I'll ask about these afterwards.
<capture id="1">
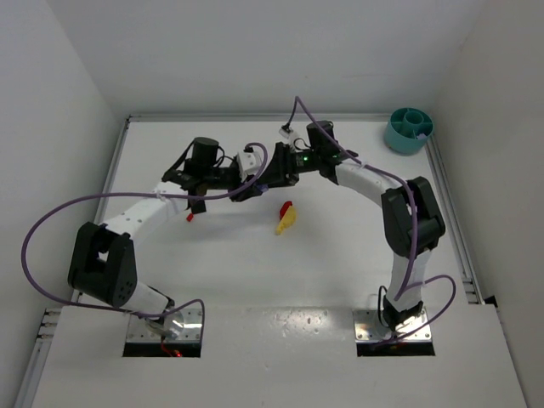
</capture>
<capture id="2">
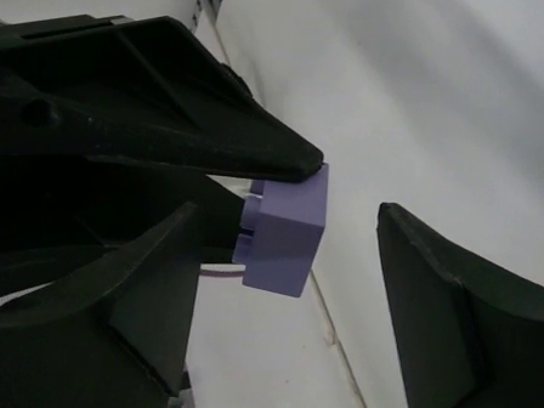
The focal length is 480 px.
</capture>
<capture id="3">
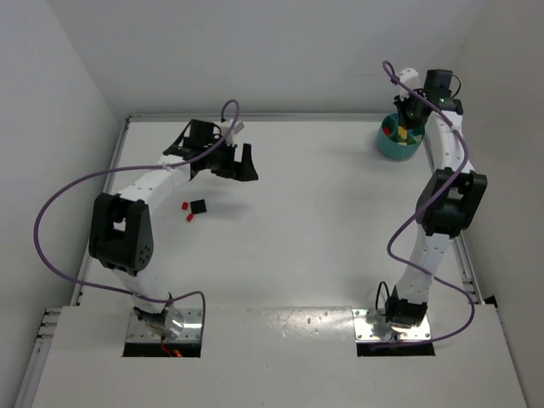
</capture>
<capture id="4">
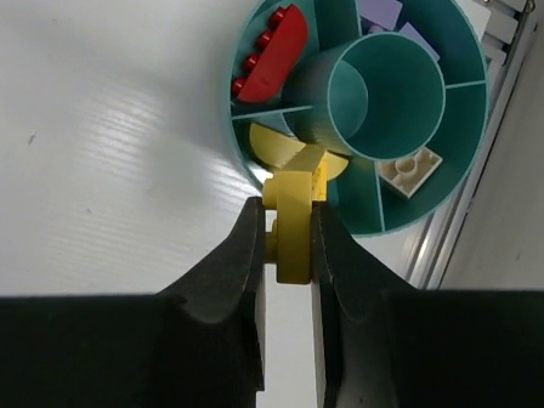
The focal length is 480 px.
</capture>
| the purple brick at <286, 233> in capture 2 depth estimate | 14 cm |
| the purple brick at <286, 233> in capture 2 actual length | 3 cm |
